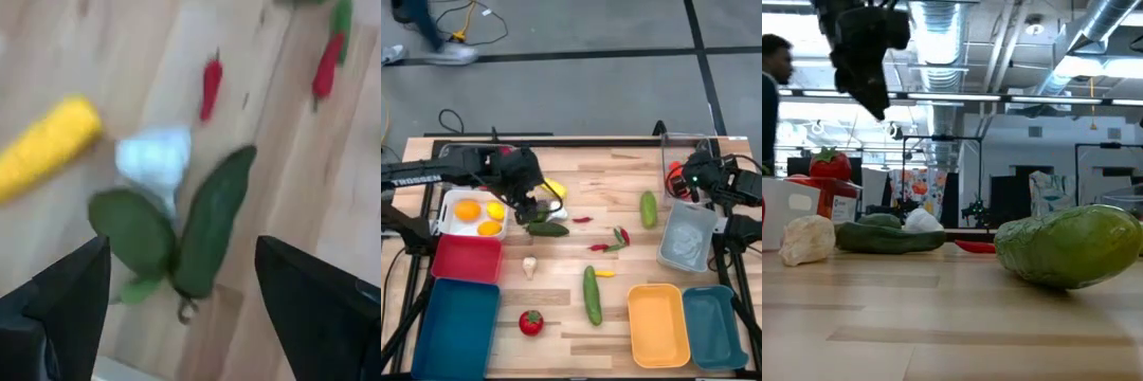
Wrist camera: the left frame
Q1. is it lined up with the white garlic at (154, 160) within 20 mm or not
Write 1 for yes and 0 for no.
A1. 1

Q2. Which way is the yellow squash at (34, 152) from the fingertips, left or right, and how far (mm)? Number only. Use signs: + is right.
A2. -97

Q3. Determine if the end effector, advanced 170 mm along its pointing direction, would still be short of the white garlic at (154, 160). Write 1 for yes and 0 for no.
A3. 0

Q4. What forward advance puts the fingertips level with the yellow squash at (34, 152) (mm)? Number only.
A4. 152

